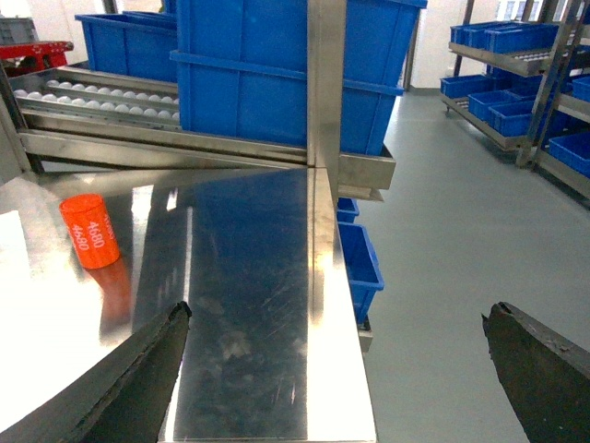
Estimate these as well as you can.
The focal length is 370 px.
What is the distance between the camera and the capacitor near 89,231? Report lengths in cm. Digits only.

43.3

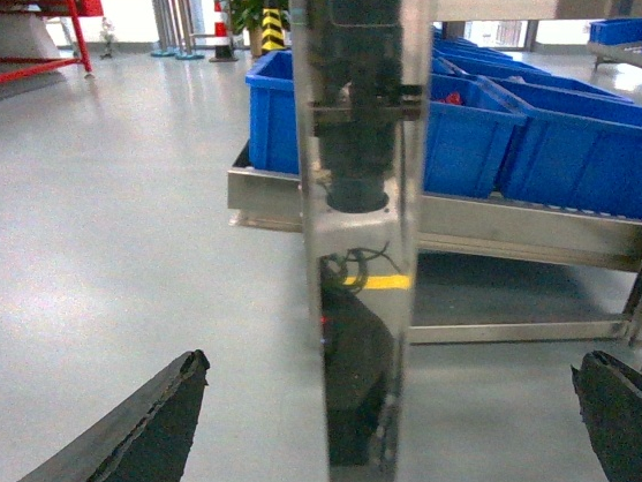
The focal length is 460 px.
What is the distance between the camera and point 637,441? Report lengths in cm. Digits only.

7.7

